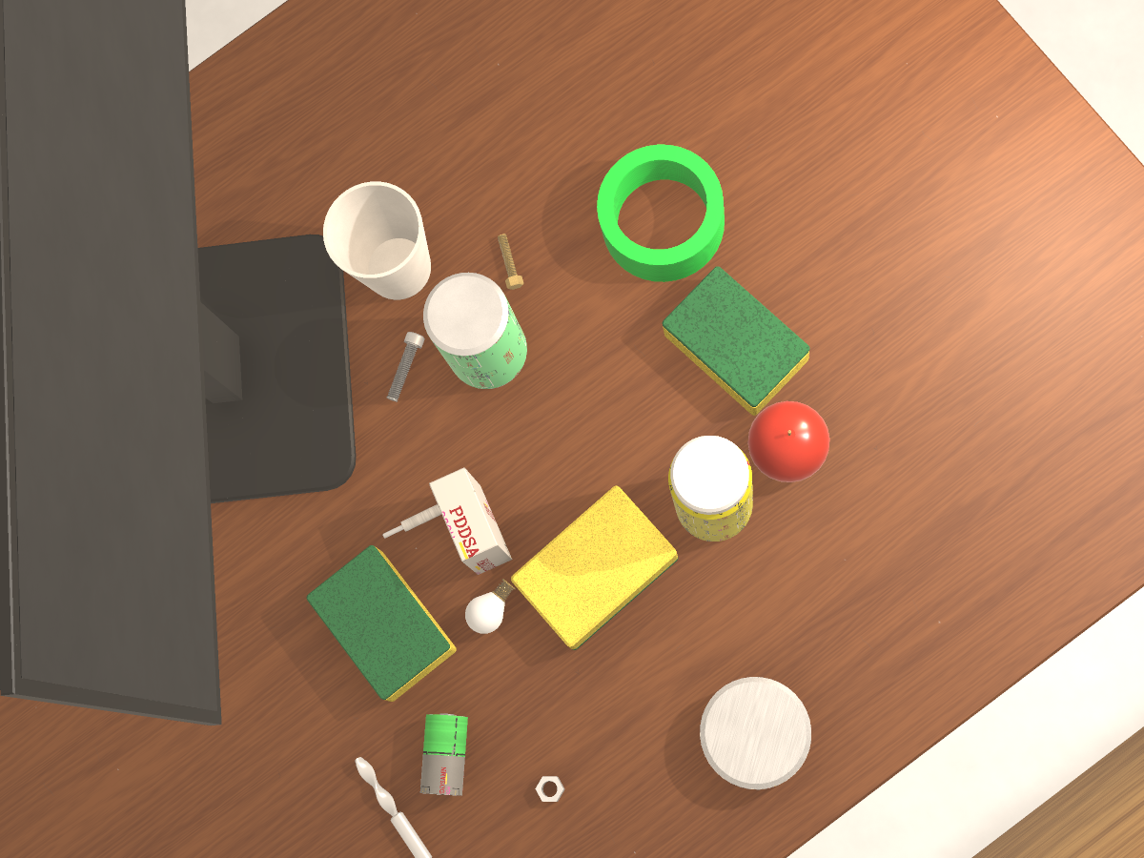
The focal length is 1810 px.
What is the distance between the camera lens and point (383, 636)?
1421 millimetres

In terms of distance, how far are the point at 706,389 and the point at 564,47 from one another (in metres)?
0.325

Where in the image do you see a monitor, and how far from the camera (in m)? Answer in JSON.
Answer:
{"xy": [137, 366], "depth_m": 1.202}

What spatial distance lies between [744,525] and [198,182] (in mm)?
555

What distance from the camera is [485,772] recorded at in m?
1.427

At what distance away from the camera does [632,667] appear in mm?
1432

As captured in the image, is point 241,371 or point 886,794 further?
point 886,794

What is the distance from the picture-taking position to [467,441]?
1483 millimetres

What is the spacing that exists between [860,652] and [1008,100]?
0.474 meters

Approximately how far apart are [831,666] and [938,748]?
860 millimetres

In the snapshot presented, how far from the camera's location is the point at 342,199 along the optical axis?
1428 millimetres

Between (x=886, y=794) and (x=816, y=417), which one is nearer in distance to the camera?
(x=816, y=417)

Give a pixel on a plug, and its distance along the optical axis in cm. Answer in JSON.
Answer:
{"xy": [416, 520], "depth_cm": 146.4}

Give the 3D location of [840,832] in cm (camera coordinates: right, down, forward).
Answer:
(32.8, 49.3, 220.6)

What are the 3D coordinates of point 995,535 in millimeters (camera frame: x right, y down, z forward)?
(334, 84, 1424)

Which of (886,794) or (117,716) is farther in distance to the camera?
(886,794)

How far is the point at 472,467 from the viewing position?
147.8 centimetres

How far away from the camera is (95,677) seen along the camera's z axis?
1060 mm

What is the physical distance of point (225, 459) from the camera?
1490 mm
